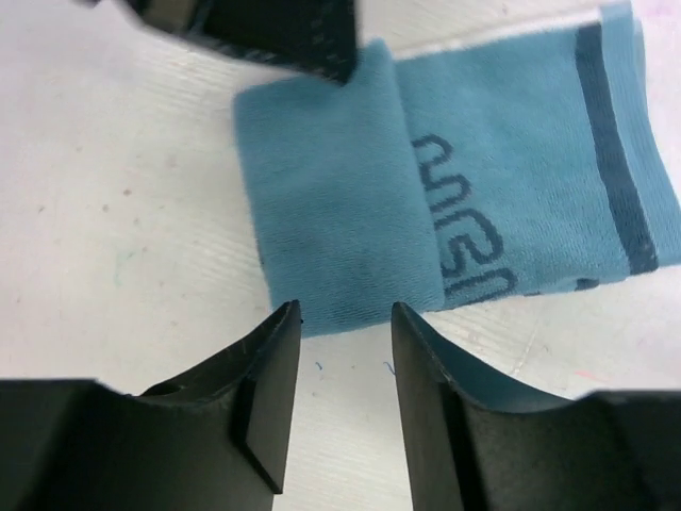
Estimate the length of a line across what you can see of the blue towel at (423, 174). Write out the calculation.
Actual size ≈ 18.7 cm
Edges: (252, 205), (652, 135)
Size in the image = √((652 − 252)² + (205 − 135)²) = 406 px
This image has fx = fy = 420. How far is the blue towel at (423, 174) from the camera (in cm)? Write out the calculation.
Distance = focal length × actual size / size in the image = 420 × 18.7 / 406 = 19.3 cm
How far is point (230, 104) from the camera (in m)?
0.214
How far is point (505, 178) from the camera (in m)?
0.197
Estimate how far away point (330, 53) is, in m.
0.137
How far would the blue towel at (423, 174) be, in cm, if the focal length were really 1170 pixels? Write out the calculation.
Distance = focal length × actual size / size in the image = 1170 × 18.7 / 406 = 53.9 cm
